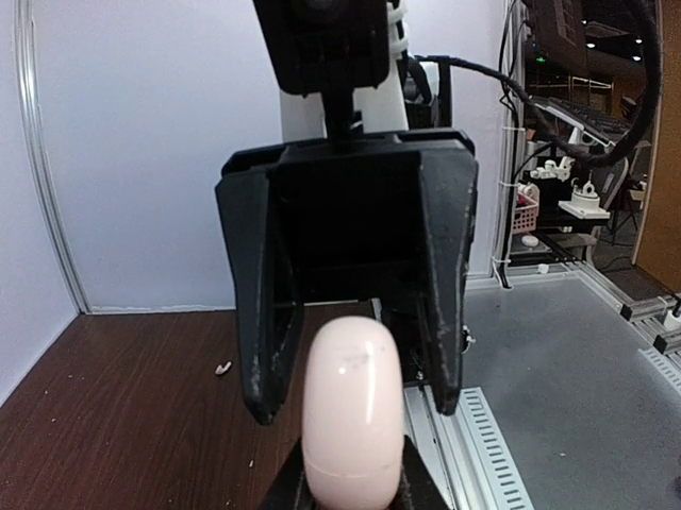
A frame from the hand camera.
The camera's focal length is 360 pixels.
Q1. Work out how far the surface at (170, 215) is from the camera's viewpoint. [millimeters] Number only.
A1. 673

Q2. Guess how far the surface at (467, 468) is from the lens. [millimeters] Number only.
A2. 355

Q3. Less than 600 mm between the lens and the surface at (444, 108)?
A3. yes

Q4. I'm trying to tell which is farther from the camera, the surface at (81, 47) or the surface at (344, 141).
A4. surface at (81, 47)

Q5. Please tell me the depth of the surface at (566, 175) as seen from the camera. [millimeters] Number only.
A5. 1057

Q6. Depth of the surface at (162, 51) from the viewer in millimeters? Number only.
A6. 533

